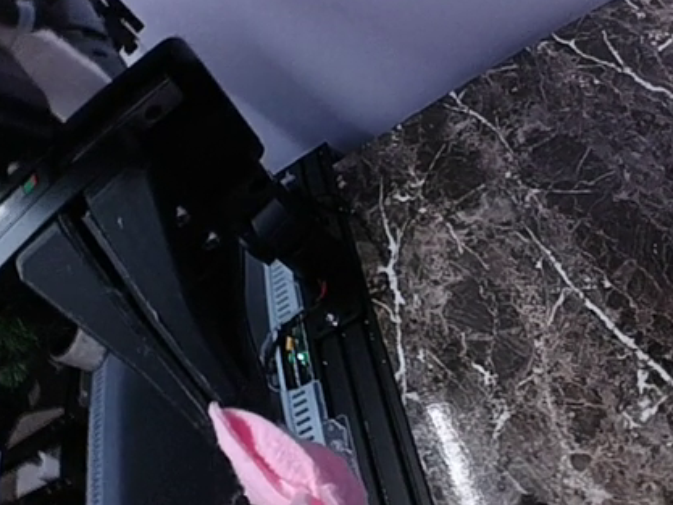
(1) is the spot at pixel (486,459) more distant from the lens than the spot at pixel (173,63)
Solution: yes
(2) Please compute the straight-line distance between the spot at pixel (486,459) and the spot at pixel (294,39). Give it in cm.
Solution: 53.0 cm
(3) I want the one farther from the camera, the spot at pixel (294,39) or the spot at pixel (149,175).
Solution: the spot at pixel (294,39)
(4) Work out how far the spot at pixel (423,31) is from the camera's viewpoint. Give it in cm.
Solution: 68.2 cm
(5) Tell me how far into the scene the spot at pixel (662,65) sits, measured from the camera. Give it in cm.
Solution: 52.8 cm
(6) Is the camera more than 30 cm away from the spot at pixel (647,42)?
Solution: yes
